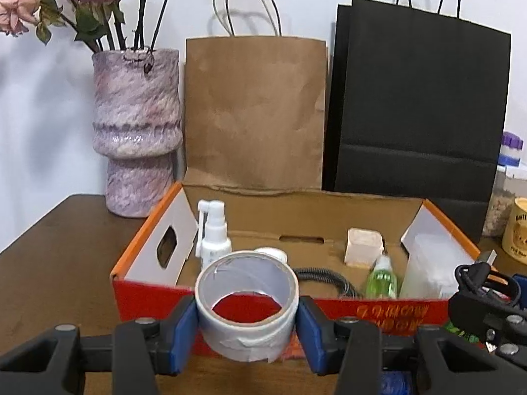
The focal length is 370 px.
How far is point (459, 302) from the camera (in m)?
0.164
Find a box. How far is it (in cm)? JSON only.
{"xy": [158, 268], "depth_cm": 33.9}
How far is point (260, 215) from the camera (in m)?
0.481
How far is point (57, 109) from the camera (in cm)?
58.7
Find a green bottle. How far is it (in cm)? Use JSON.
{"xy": [383, 284], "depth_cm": 34.2}
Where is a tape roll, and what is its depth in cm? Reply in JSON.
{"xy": [246, 271], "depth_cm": 16.7}
